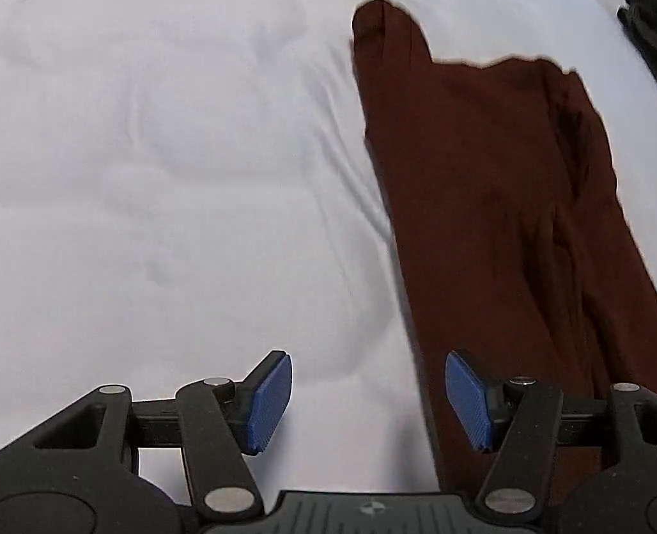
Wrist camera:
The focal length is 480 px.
1. How much distance separates the camera from the point at x=77, y=313 in centimeters? Use a full sentence.
The point at x=77, y=313 lies at roughly 21 centimetres from the camera.
2. How much distance separates the camera from the point at x=355, y=11 in centimeters? Use a full sentence.
The point at x=355, y=11 lies at roughly 34 centimetres from the camera.
3. How much distance separates the camera from the point at x=379, y=141 in centimeters? Use a full sentence.
The point at x=379, y=141 lies at roughly 28 centimetres from the camera.
4. How much distance separates the camera from the point at x=464, y=375 in centimeters? Use a full sentence.
The point at x=464, y=375 lies at roughly 12 centimetres from the camera.
5. How much distance separates the camera from the point at x=641, y=289 in centimeters? Use a full sentence.
The point at x=641, y=289 lies at roughly 27 centimetres from the camera.
